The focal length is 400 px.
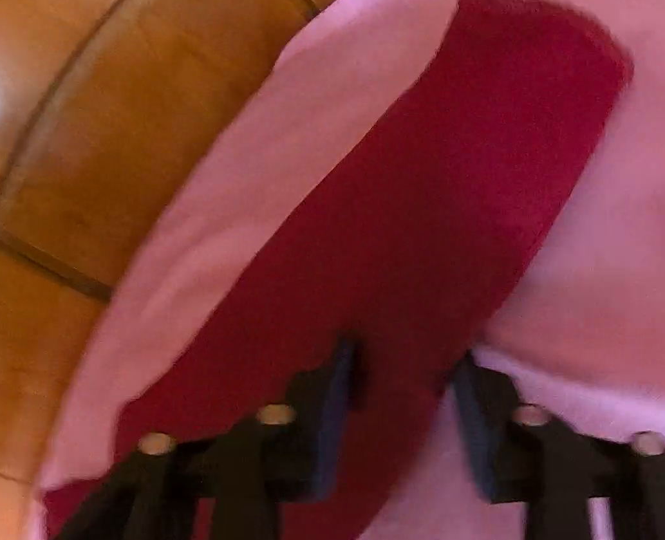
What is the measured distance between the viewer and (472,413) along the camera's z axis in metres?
0.085

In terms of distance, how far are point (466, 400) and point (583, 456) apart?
3.5 centimetres

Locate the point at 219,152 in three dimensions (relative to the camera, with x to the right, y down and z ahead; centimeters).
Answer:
(-9.8, -9.7, 31.6)

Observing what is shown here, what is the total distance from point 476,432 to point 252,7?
40.9 centimetres

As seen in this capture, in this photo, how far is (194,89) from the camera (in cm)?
35.0

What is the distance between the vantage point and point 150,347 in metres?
0.244

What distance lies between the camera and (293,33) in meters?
0.371

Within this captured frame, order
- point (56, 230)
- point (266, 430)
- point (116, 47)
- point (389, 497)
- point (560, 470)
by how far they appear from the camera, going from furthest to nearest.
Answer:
point (56, 230) > point (116, 47) > point (389, 497) > point (266, 430) > point (560, 470)

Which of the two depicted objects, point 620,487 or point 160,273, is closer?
point 620,487

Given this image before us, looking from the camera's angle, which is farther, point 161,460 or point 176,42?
point 176,42

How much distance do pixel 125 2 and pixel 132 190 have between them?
0.187m

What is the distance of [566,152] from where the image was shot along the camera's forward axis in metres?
0.108

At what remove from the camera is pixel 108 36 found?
0.901 ft

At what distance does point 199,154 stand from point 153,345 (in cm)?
22.5

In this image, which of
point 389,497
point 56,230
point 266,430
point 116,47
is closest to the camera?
point 266,430

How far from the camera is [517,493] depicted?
2.55 inches

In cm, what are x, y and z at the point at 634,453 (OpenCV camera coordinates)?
(5.9, 4.0, 5.7)

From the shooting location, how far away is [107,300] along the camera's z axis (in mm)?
402

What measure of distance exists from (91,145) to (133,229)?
4.02 inches

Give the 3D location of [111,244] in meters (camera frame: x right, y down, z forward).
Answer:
(-0.240, -0.023, 0.379)

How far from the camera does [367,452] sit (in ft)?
0.385

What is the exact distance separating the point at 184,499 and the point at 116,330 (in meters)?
0.286

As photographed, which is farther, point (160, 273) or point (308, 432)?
point (160, 273)
